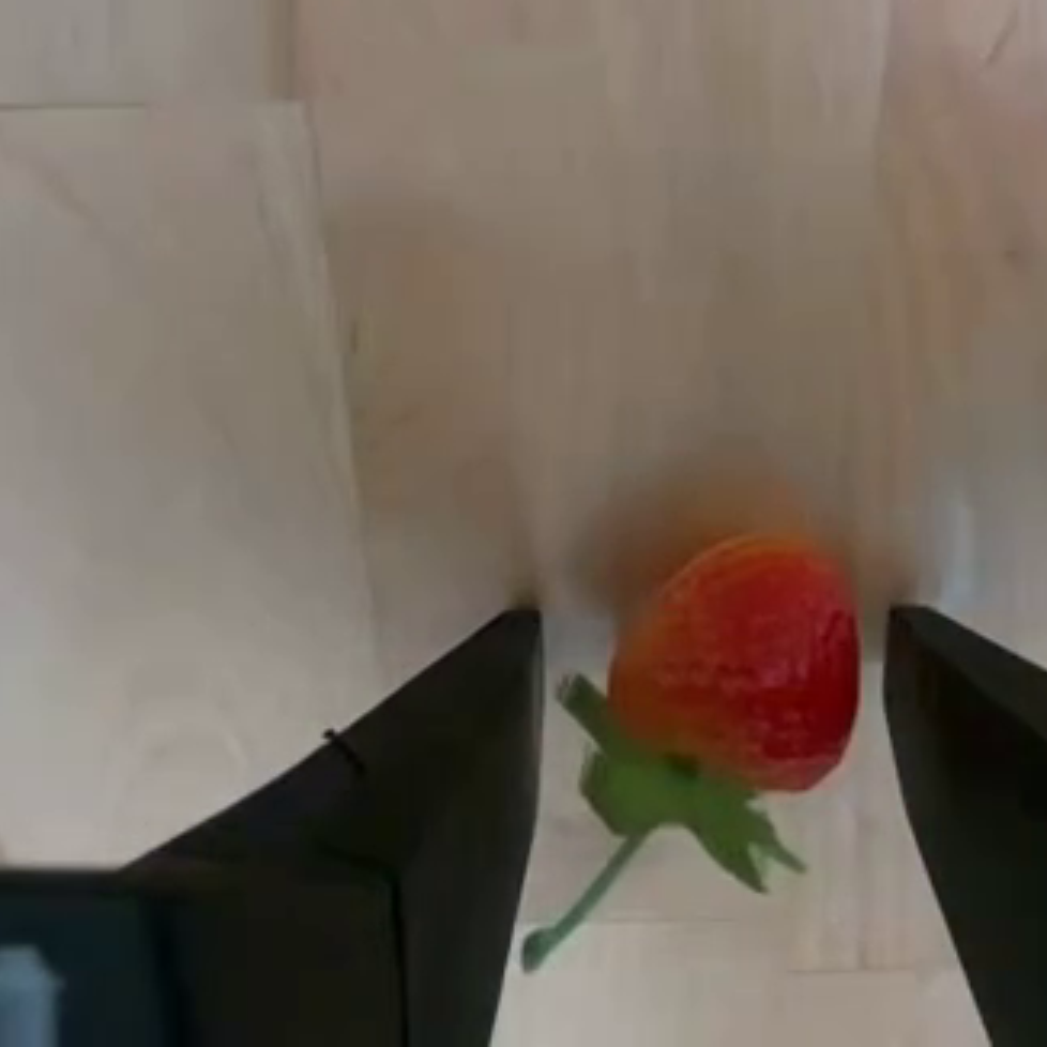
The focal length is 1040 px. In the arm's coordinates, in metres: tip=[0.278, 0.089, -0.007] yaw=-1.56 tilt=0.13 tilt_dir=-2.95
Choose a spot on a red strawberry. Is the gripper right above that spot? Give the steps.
Red strawberry: at (717, 724)
Spot straight below the gripper: (711, 652)
Gap right in the image ≈ -0.002 m
Gap up in the image ≈ 0.004 m
Image right, in the arm's axes = (cos(yaw), sin(yaw)) = (cos(-1.56), sin(-1.56)) = (0.011, -1.000)
Image up, in the arm's axes = (-sin(yaw), cos(yaw)) = (1.000, 0.011)
Move = gap right · image right + gap up · image up = -0.002 · (0.011, -1.000) + 0.004 · (1.000, 0.011) = (0.004, 0.002) m
Goal = tip + move = (0.278, 0.089) + (0.004, 0.002) = (0.282, 0.091) m
Length of the move = √(0.004² + 0.002²) = 0.004 m
Lined up (within 0.02 m)? 0.004 < 0.02, so yes
